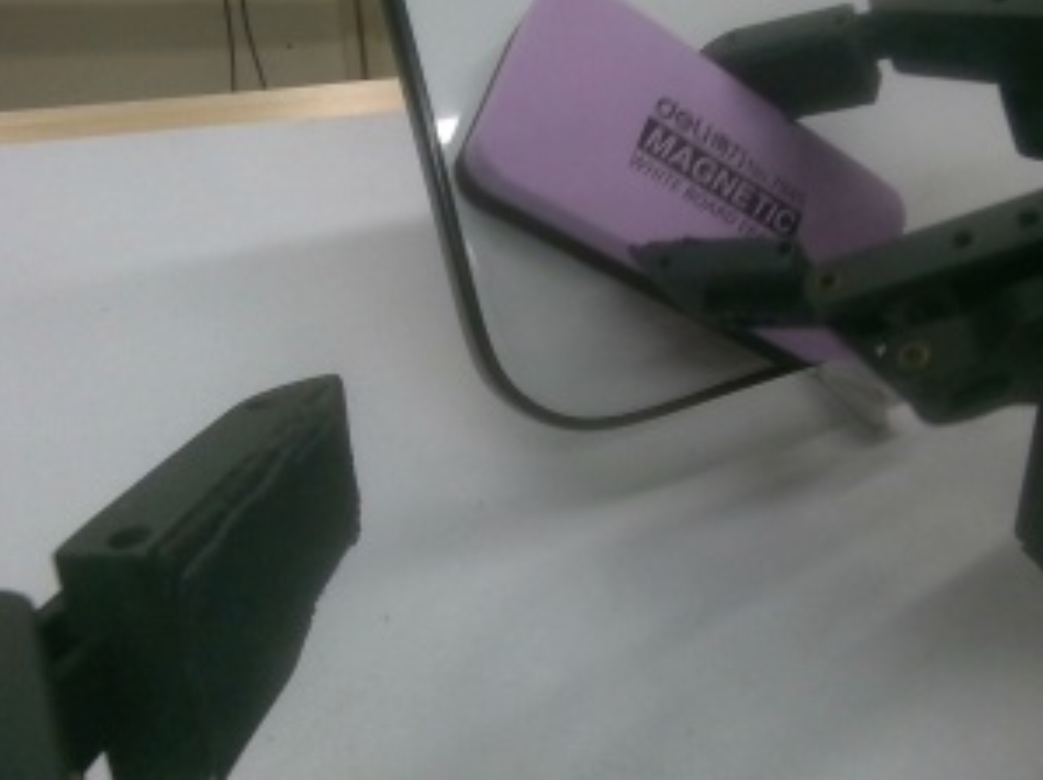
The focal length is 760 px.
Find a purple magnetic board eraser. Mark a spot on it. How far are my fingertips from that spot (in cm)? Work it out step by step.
Where the fingertips would meet: at (674, 411), depth ≈ 11.4 cm
Purple magnetic board eraser: at (628, 152), depth ≈ 17.0 cm
Forward = object depth - fingertip depth = 17.0 - 11.4 = 5.6 cm
Right of the fingertips ≈ -0.5 cm
Down from the fingertips ≈ -5.4 cm
Total distance = √(forward² + right² + down²) = √(5.6² + (-0.5)² + (-5.4)²) = 7.8 cm
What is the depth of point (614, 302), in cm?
19.6
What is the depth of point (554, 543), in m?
0.198
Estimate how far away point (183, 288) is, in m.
0.263
